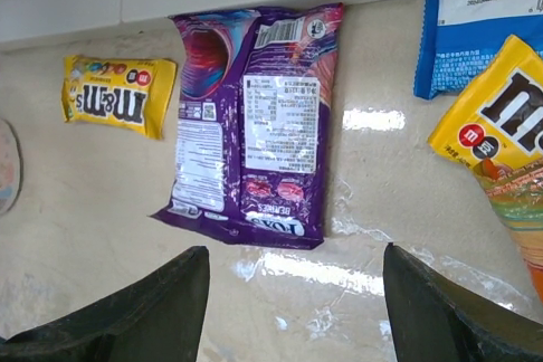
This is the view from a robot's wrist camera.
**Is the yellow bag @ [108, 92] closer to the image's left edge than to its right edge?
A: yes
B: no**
A

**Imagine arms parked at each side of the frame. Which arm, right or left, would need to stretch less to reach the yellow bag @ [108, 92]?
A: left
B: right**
A

